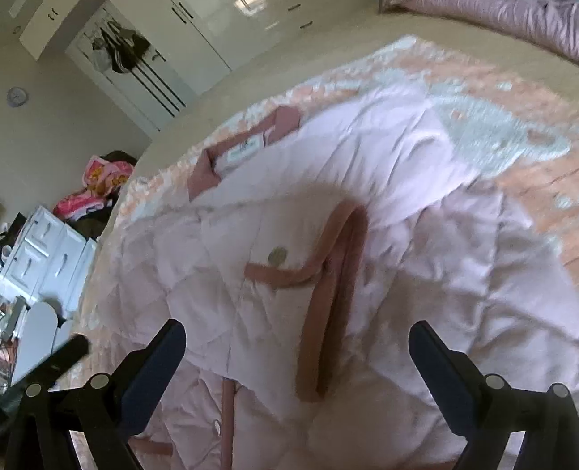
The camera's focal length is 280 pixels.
(1) Which is nearer in depth, the spot at pixel (452, 265) or the spot at pixel (127, 138)?
Solution: The spot at pixel (452, 265)
(2) From the camera, how far is the spot at pixel (365, 99)? [centimetres]
Solution: 29.4 cm
(3) How far does the spot at pixel (436, 168) lie from the point of view of this shot? [centimetres]
Solution: 19.7 cm
(4) Relative to the camera, is the spot at pixel (368, 23) nearer than the spot at pixel (97, 230)? Return a boolean.
Solution: True
(5) For the log: distance between the spot at pixel (436, 168) and the spot at pixel (206, 307)? [centimetres]
Solution: 22.9 cm
